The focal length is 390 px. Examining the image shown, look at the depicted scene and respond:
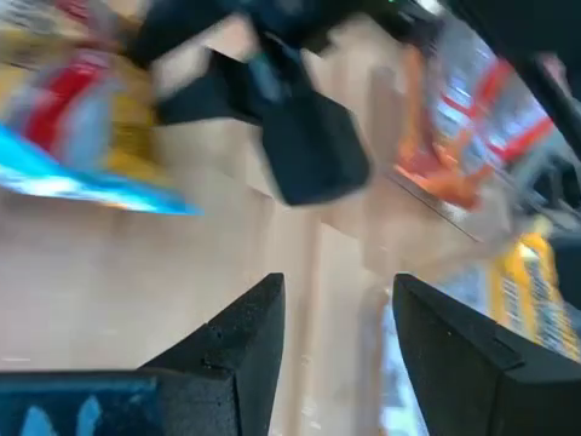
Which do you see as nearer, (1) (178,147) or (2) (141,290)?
(2) (141,290)

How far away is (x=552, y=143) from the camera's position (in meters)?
0.51

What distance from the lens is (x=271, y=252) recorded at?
24.8 cm

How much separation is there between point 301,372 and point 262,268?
67mm

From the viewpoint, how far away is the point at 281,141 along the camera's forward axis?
5.81 inches

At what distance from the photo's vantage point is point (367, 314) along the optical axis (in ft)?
0.93

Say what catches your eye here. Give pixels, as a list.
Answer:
- packet (35, 144)

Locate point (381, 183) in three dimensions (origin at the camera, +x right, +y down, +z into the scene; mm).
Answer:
(82, -31, 347)

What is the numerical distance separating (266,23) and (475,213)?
1.204 feet

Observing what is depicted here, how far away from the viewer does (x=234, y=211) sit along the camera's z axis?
24.1cm

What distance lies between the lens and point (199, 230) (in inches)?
8.73

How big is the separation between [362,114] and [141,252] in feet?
0.80

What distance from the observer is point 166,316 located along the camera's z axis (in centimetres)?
19.6

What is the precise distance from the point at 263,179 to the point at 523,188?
1.411 feet

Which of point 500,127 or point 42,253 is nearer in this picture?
point 42,253

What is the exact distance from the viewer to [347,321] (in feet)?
0.88

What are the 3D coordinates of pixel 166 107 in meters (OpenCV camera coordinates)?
(-0.062, -0.055, 0.198)

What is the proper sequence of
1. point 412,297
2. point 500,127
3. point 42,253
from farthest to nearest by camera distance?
point 500,127 > point 42,253 > point 412,297
